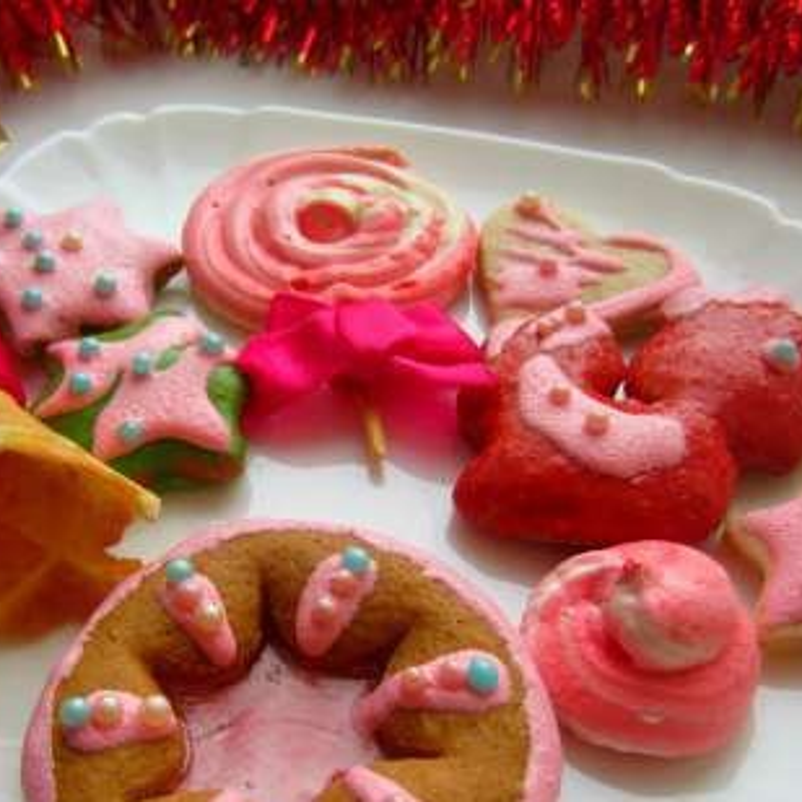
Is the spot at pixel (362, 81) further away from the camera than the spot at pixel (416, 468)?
yes
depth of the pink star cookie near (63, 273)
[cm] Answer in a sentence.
The depth of the pink star cookie near (63, 273) is 58.7cm.
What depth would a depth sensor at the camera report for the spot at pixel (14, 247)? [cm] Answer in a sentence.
Relative to the camera, the spot at pixel (14, 247) sits at a depth of 59.5cm.
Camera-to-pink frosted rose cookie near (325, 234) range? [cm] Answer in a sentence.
The camera is separated from the pink frosted rose cookie near (325, 234) by 60.1cm.
